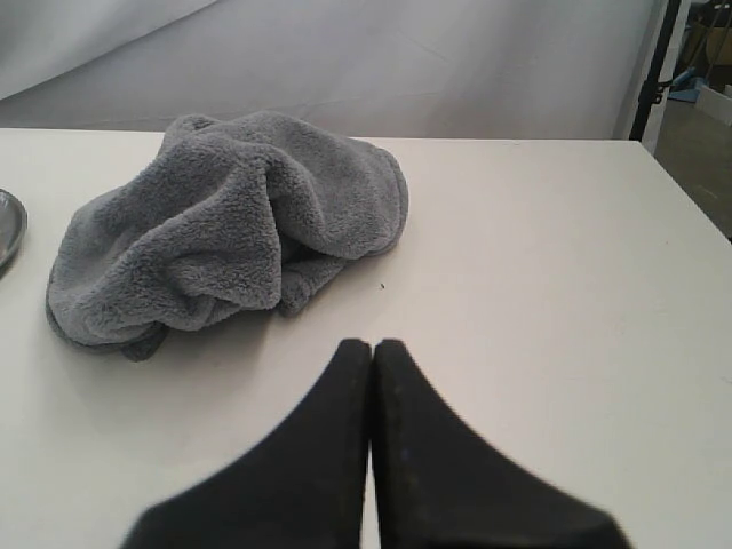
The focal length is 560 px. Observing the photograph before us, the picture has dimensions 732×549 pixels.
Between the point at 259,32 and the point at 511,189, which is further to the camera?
the point at 259,32

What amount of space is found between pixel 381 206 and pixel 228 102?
0.835 m

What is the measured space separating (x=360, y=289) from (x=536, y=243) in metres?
0.172

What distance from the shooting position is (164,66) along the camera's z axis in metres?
1.140

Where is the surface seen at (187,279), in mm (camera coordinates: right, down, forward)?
(-101, 16, 319)

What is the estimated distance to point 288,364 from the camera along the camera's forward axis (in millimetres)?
372

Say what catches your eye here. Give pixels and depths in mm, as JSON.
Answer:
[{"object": "blue-grey fleece towel", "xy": [229, 224], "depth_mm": 324}, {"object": "dark stand", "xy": [658, 69], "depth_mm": 1088}]

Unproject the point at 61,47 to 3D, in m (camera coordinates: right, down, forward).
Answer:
(-0.598, -0.402, 1.120)

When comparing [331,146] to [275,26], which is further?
[275,26]

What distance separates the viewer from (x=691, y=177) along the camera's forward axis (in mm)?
2527

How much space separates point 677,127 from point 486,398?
3220 millimetres

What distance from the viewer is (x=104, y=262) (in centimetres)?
36.9

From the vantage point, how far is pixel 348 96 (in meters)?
1.187

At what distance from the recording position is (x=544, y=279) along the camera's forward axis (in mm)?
457

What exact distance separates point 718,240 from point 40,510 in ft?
1.801

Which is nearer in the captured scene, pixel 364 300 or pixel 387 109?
pixel 364 300

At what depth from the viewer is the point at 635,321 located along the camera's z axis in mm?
415

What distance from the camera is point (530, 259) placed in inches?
18.97
